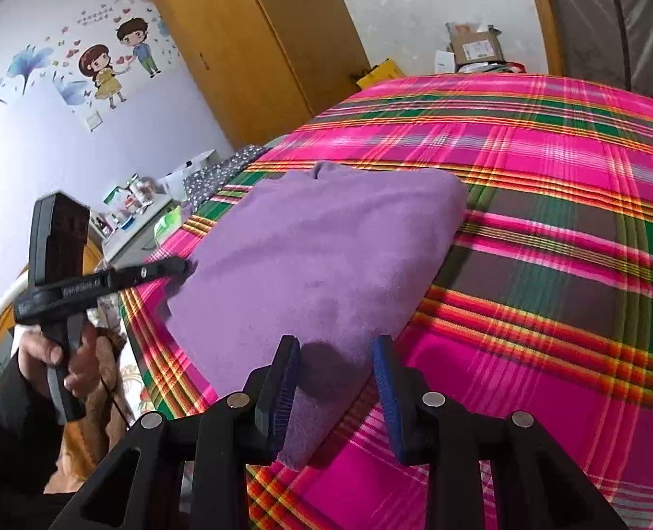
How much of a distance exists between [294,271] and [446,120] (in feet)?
1.02

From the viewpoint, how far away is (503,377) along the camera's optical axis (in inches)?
4.59

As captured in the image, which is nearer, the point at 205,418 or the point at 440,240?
the point at 205,418

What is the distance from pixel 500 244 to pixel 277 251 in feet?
0.48

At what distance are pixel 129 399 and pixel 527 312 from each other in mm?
899

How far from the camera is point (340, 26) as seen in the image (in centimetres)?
114.5

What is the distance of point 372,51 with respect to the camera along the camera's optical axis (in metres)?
1.29

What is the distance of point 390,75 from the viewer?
124.2 centimetres

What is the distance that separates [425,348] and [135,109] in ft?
6.10

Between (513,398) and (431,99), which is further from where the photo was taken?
(431,99)

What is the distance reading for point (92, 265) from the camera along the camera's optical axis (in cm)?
115.1

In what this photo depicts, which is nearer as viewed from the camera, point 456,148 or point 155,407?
point 155,407

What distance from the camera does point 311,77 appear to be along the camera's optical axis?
1.12 m

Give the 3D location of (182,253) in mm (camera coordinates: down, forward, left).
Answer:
(-15, 355, 189)

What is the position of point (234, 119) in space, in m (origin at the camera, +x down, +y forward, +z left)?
(-0.758, 1.361, 0.488)

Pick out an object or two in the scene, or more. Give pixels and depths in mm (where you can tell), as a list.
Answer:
- dark speckled cloth (225,172)
- yellow wardrobe (254,42): 971 mm
- folded purple garment (321,263): 159 mm
- pink plaid bedspread (556,272): 138 mm

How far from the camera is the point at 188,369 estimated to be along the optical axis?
203mm

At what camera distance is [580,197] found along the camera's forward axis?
16.3 cm
